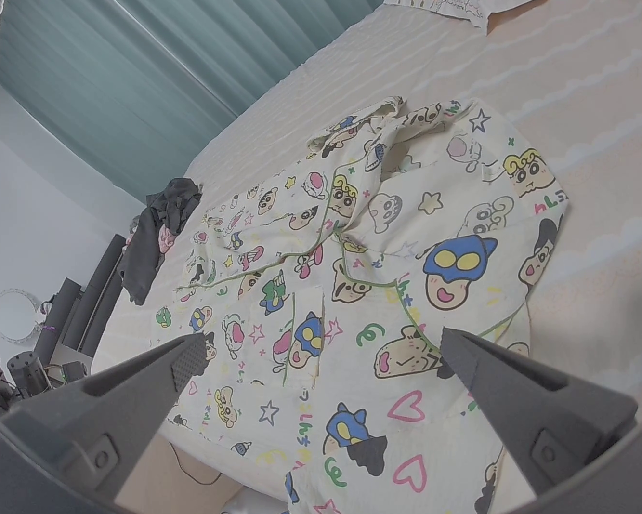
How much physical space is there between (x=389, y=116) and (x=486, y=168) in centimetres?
15.0

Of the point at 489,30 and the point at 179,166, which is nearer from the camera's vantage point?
the point at 489,30

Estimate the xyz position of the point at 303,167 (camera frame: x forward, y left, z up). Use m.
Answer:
(0.380, 0.028, 0.141)

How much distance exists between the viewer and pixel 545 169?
0.131 metres

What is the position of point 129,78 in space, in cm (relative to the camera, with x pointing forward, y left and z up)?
(122.1, 141.2, 122.9)

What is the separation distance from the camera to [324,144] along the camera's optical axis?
0.331m

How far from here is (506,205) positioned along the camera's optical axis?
0.521 ft

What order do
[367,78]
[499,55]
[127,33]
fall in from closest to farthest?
[499,55]
[367,78]
[127,33]

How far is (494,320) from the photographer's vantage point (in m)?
0.135

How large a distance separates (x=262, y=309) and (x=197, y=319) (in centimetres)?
16.3

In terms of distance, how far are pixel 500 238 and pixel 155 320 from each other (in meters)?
0.550

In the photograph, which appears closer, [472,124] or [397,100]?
[472,124]

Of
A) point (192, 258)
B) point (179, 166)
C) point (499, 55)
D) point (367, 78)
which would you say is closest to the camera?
point (499, 55)

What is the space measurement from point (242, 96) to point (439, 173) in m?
1.715

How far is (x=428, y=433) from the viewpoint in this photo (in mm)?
130

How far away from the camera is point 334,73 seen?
0.579 m

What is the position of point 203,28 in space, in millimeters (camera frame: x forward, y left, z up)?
(1022, 730, 1349)

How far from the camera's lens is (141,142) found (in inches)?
67.15

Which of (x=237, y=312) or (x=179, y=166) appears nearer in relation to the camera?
(x=237, y=312)

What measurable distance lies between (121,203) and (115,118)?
0.988m

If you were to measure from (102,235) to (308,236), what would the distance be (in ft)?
9.094

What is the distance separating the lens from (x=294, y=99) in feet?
2.278

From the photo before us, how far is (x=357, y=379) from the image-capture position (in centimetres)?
17.4
